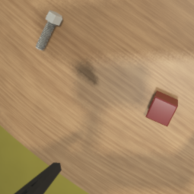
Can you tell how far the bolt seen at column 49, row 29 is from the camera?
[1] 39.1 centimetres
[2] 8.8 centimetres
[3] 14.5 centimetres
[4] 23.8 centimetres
[4]

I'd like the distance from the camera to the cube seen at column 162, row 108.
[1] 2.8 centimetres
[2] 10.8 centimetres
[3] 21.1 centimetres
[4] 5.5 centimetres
[3]

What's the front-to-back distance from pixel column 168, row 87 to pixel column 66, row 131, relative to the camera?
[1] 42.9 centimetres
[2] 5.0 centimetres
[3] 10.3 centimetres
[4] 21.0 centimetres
[2]

